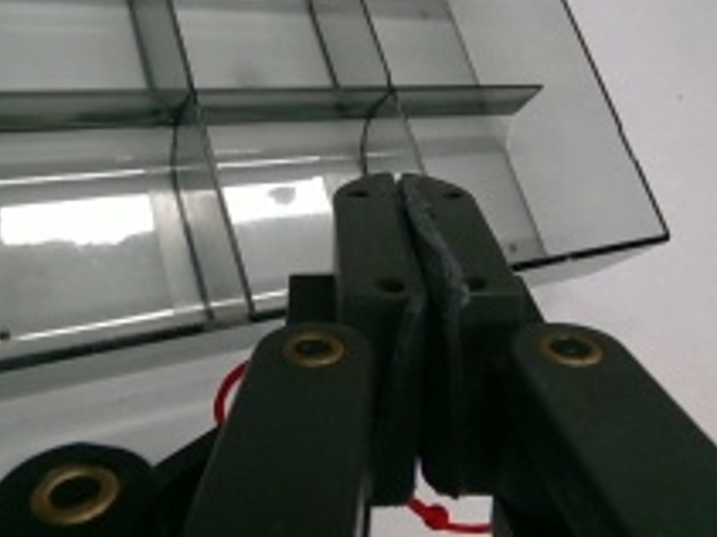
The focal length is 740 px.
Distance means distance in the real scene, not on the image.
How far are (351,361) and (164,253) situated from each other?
0.119 metres

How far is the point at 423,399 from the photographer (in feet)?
0.292

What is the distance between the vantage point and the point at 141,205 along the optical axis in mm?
183

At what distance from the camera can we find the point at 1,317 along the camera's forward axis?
160mm

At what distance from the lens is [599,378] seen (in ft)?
0.236

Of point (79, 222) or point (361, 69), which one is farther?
point (361, 69)

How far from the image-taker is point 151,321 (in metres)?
0.174

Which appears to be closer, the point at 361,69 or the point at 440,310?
the point at 440,310

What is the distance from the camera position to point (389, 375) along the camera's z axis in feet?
0.283

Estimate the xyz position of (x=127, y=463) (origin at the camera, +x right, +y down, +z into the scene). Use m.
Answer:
(-0.019, 0.016, 0.062)

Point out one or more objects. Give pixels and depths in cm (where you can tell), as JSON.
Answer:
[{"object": "thin red wire", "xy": [225, 395]}, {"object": "box", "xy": [52, 246], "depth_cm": 17.0}]

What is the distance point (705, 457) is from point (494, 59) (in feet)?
0.679

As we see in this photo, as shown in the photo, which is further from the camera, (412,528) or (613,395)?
(412,528)

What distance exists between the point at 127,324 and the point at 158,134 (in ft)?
0.166

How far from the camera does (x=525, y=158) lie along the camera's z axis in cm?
24.4

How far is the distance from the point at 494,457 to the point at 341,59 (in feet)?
0.534

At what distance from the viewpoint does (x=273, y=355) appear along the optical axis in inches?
2.91

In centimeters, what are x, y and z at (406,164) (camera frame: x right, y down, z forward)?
(1.4, -3.0, 21.1)
